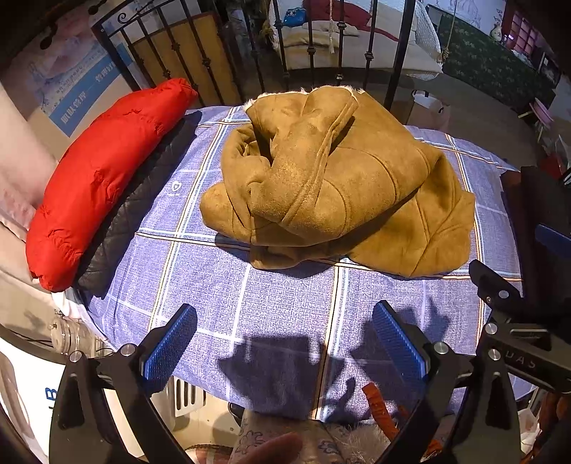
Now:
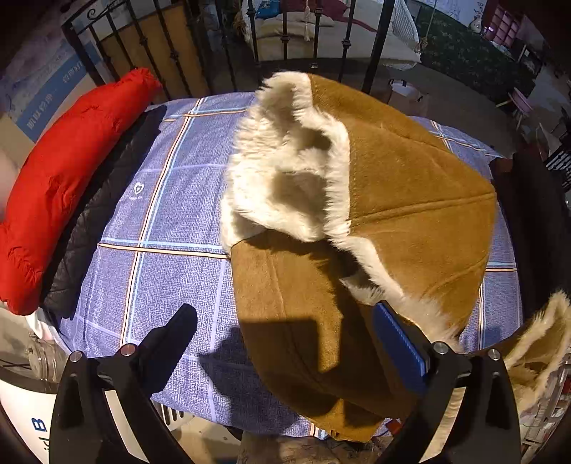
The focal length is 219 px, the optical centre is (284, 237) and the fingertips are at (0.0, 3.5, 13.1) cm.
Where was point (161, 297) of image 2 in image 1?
[193, 281]
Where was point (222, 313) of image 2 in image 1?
[246, 297]
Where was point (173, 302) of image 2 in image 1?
[204, 286]
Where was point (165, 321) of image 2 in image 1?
[195, 302]
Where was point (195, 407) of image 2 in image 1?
[212, 380]
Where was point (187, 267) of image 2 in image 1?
[219, 257]
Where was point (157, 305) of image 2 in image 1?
[189, 288]
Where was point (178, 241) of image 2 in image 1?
[212, 234]
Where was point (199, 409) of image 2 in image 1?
[216, 382]
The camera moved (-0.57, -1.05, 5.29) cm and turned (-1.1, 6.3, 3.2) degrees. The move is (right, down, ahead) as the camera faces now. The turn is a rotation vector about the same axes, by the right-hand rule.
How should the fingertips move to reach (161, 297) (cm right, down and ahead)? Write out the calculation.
Match in image 1: (193, 281)
Lens distortion: too large to triangulate
Depth by eye ≈ 29.1 cm
Right of the camera ≈ -19.1 cm
Down from the camera ≈ 9.2 cm
From the fingertips = (right, down, depth) − fingertips = (-19.1, 9.2, 29.1) − (0.0, 3.5, 13.1) = (-19.1, 5.7, 16.0) cm
Between the fingers? no
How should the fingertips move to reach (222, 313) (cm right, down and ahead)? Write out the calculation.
Match in image 1: (246, 297)
Lens distortion: too large to triangulate
Depth by eye ≈ 28.5 cm
Right of the camera ≈ -8.7 cm
Down from the camera ≈ 10.5 cm
From the fingertips = (right, down, depth) − fingertips = (-8.7, 10.5, 28.5) − (0.0, 3.5, 13.1) = (-8.7, 7.0, 15.4) cm
Between the fingers? no
